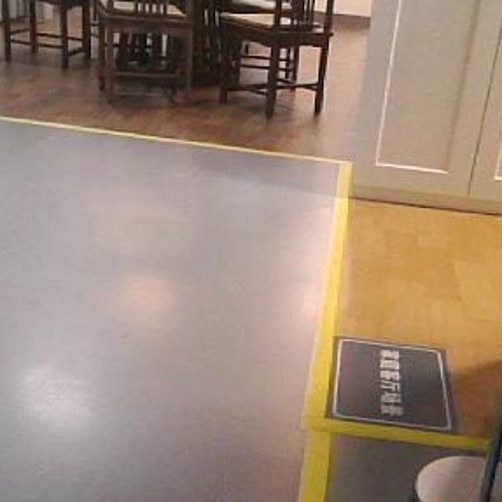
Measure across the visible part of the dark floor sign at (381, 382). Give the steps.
Actual size ≈ 28.7 cm
Edge pixels: (333, 377), (450, 391)
Size in pixels = √((450 − 333)² + (391 − 377)²) = 118 px
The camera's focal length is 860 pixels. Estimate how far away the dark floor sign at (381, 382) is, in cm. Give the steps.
Depth = focal length × actual size ÷ size in pixels = 860 × 28.7 ÷ 118 = 209.2 cm
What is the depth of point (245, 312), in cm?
244.8
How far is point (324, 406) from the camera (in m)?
2.007
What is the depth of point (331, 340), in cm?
232.8
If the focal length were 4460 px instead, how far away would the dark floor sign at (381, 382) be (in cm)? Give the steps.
Depth = focal length × actual size ÷ size in pixels = 4460 × 28.7 ÷ 118 = 1084.8 cm
